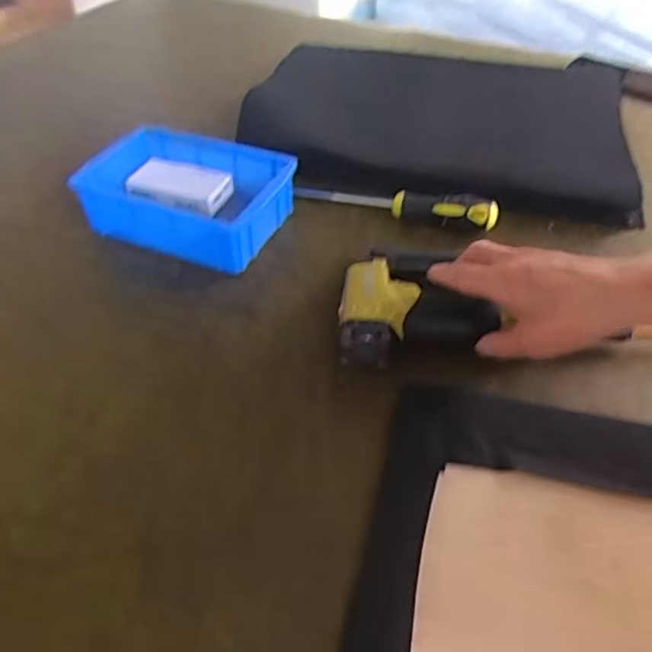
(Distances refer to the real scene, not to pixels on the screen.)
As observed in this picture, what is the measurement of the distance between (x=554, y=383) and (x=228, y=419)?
0.885 feet

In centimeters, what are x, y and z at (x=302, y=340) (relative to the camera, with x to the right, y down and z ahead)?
(-2.1, 1.3, 53.3)

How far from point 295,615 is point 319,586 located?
0.077 feet

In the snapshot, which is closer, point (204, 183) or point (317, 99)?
point (204, 183)

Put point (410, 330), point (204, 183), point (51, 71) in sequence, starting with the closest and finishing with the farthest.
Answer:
point (410, 330), point (204, 183), point (51, 71)

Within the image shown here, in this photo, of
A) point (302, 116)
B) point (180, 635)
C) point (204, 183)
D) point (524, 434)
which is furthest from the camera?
point (302, 116)

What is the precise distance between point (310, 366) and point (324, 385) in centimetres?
2.4

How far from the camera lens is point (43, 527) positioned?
405 mm

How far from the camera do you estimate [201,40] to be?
40.02 inches

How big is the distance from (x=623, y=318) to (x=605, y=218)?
28.0cm

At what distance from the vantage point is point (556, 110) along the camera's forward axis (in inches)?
31.72

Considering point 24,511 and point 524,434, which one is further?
point 524,434

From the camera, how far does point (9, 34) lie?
4.980 ft

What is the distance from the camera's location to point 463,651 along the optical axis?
0.35 metres

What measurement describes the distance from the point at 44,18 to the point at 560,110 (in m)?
1.34

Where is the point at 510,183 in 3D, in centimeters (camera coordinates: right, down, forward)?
(20.6, -15.9, 66.6)

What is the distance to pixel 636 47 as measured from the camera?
183.6 cm

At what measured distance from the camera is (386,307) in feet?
1.67

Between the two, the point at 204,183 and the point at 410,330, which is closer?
the point at 410,330

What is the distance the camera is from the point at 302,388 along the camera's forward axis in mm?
493

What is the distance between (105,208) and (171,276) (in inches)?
3.62

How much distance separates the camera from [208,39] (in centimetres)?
101.8

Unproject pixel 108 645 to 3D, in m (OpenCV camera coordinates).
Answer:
(-0.129, 0.190, 0.355)
